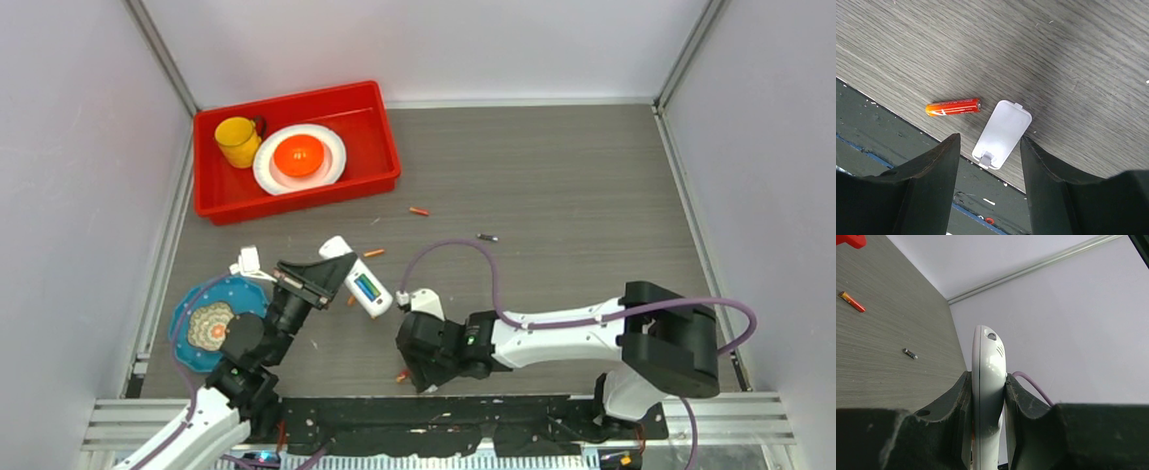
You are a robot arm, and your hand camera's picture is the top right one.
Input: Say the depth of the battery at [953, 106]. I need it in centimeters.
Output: 14.1 cm
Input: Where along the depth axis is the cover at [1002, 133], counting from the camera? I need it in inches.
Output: 5.9 in
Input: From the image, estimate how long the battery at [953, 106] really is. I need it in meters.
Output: 0.044 m
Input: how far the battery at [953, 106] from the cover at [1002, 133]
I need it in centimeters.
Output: 4.3 cm
